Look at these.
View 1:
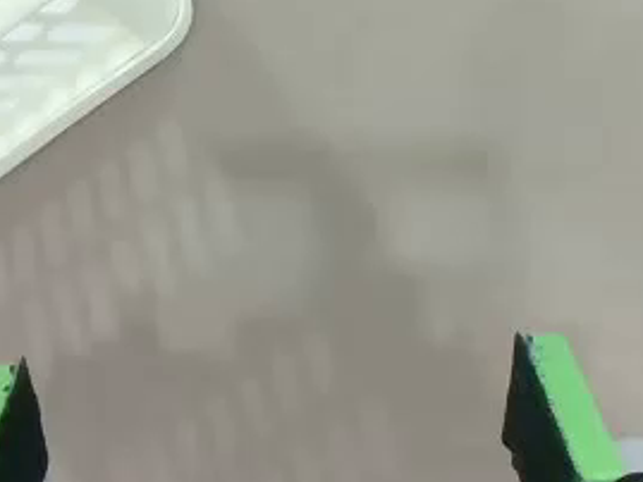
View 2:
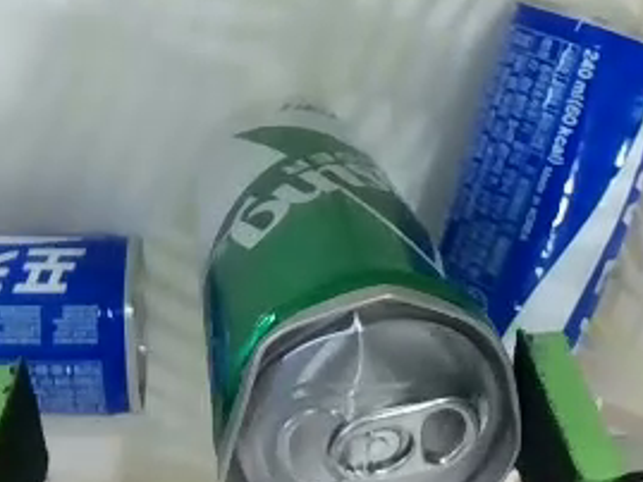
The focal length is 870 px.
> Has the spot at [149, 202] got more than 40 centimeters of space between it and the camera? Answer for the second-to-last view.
No.
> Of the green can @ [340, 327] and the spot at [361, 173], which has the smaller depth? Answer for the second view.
The green can @ [340, 327].
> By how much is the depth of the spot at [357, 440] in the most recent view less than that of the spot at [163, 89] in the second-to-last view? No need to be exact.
11 centimeters.
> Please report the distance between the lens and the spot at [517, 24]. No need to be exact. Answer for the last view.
Roughly 23 centimeters.
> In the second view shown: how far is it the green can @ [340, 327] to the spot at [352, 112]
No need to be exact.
Roughly 13 centimeters.
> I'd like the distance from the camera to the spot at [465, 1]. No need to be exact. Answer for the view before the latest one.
Roughly 24 centimeters.
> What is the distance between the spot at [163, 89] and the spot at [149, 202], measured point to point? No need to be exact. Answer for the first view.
Roughly 3 centimeters.
